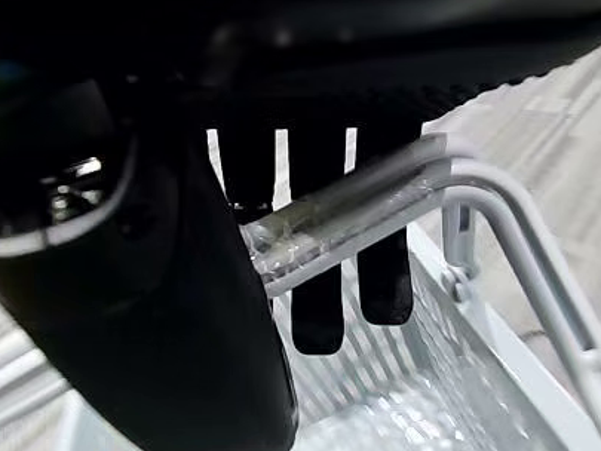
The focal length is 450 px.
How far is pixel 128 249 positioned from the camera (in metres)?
0.055

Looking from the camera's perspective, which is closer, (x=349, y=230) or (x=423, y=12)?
(x=423, y=12)

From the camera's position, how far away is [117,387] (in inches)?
2.52

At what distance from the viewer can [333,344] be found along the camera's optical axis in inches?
5.25

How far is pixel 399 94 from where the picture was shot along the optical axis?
0.069 meters

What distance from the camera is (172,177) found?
0.194 feet

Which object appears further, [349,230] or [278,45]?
[349,230]

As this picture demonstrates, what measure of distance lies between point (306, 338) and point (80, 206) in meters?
0.085

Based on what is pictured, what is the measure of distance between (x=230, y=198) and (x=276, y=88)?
0.056 m

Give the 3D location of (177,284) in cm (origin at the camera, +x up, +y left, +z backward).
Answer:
(-0.8, 1.7, -6.0)

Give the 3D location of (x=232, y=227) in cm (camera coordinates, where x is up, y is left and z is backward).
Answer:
(0.0, 1.1, -6.9)

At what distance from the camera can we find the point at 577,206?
0.927 metres

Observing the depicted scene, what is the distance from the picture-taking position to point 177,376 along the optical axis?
0.065 meters

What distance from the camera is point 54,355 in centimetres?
6.0

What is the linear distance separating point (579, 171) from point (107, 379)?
114.9 centimetres

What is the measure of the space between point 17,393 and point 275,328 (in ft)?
0.512

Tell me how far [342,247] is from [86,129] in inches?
2.41

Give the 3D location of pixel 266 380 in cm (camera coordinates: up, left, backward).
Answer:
(-2.7, 0.6, -7.5)

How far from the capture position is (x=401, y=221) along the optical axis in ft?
0.361

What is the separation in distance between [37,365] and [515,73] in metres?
0.192
